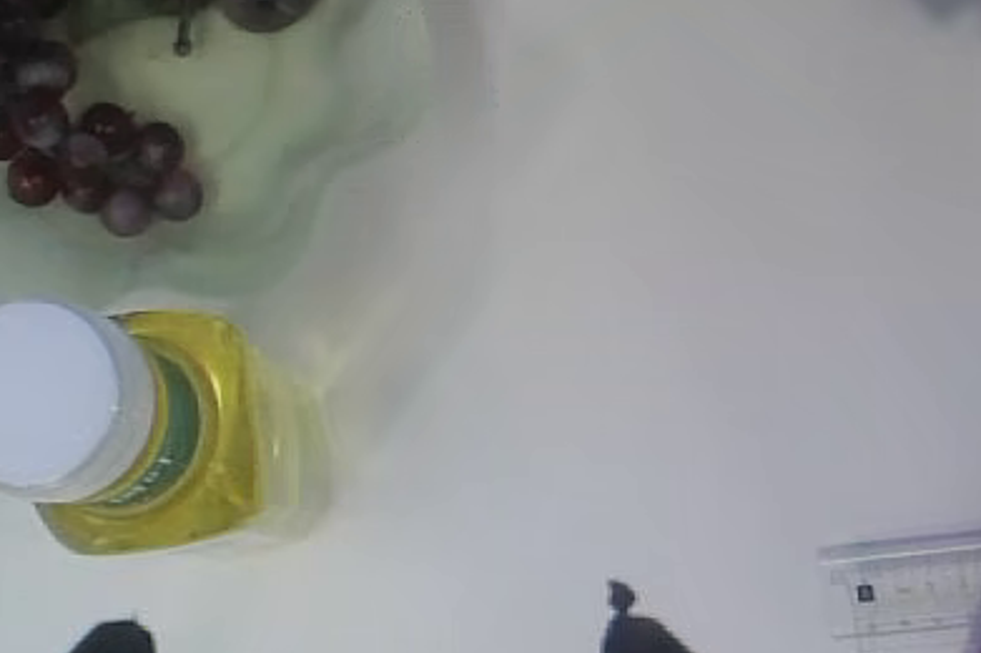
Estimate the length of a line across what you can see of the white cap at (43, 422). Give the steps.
True size ≈ 3.9 cm
Opposite edges: (43, 302), (43, 501)
Size in the image = 501 - 302 = 199 px
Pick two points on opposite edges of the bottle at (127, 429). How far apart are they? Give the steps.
True size ≈ 5.9 cm
Opposite edges: (119, 551), (135, 315)
Size in the image = sqrt((135 - 119)^2 + (551 - 315)^2) = 237 px
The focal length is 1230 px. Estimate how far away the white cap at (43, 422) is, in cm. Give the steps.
Distance from the camera = focal length * true size / size in the image = 1230 * 3.9 / 199 = 24.1 cm
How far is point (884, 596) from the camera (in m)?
0.41
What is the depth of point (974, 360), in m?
0.42
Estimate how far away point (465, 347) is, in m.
0.44
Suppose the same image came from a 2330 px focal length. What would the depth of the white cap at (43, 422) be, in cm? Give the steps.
Distance from the camera = focal length * true size / size in the image = 2330 * 3.9 / 199 = 45.7 cm
